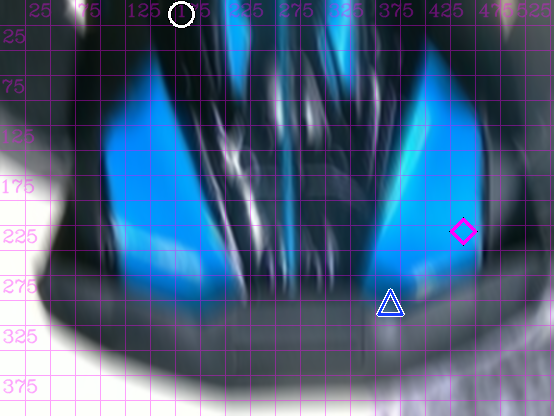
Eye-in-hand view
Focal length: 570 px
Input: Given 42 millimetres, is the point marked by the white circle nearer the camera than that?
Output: No
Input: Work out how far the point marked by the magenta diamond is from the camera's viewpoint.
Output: Approximately 72 millimetres
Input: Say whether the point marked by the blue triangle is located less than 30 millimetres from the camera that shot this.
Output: No
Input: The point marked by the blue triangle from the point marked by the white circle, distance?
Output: Approximately 48 millimetres
